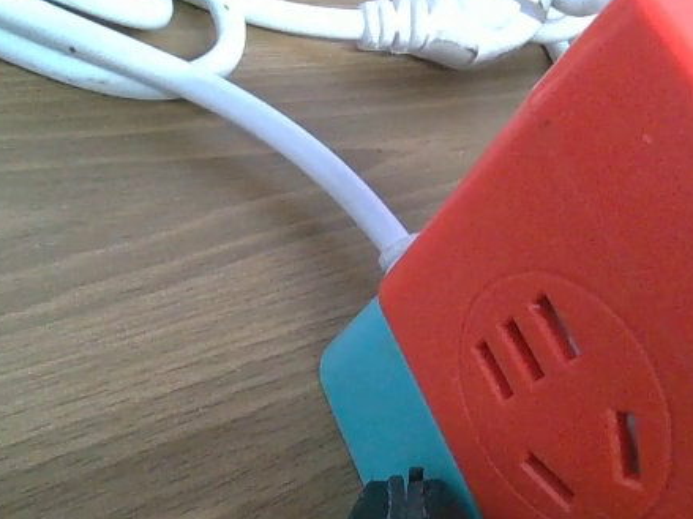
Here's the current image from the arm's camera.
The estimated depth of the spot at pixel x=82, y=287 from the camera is 0.11 m.
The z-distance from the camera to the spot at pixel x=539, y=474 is 0.07 m.
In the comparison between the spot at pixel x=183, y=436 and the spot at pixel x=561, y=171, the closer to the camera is the spot at pixel x=561, y=171.
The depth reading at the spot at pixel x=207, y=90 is 0.13 m.
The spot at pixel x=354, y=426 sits 0.11 m from the camera.
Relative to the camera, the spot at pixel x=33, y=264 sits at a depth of 0.11 m.
